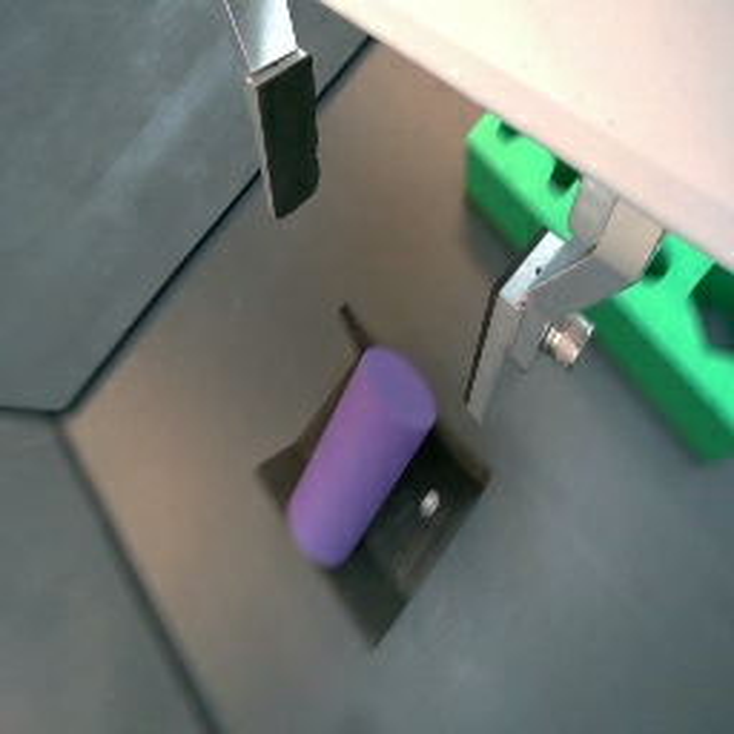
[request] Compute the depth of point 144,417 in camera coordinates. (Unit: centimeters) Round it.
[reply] 38
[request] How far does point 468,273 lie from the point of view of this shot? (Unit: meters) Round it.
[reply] 0.35
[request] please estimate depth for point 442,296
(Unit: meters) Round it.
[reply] 0.35
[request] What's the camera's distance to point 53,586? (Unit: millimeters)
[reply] 321
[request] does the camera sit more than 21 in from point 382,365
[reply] No.
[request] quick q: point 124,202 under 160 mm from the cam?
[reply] No.
